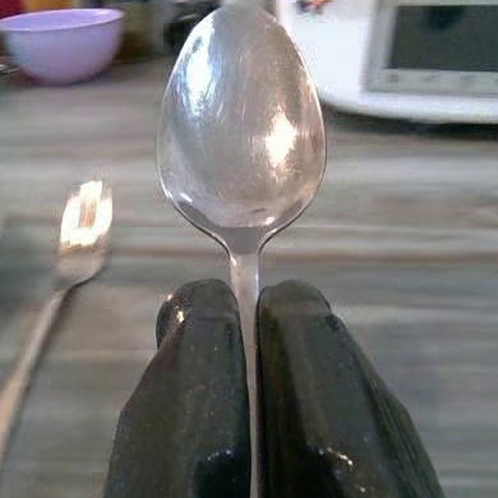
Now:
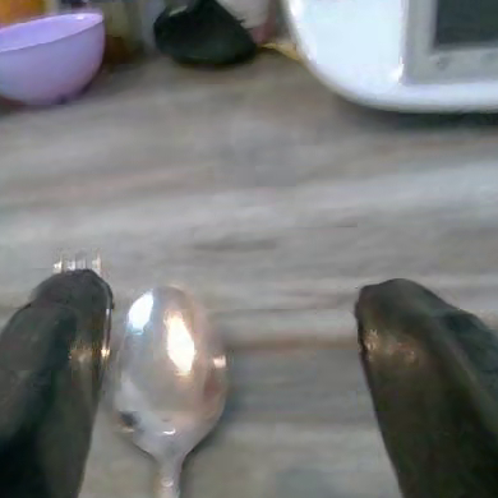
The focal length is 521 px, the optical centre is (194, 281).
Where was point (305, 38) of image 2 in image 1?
hidden
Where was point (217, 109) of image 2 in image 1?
hidden
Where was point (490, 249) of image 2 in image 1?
[405, 213]
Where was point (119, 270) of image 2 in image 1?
[119, 203]
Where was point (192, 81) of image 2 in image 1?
hidden
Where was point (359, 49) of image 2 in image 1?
[331, 60]
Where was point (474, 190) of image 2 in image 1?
[404, 176]
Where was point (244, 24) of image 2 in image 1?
hidden
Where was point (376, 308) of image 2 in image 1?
on the gripper
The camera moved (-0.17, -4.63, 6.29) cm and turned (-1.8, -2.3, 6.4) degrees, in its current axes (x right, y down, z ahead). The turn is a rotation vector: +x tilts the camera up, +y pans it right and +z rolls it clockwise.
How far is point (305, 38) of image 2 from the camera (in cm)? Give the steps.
In image 1: hidden, so can't triangulate
Depth ≈ 31.8 cm
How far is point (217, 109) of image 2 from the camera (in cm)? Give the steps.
In image 1: hidden, so can't triangulate
Depth ≈ 41.8 cm
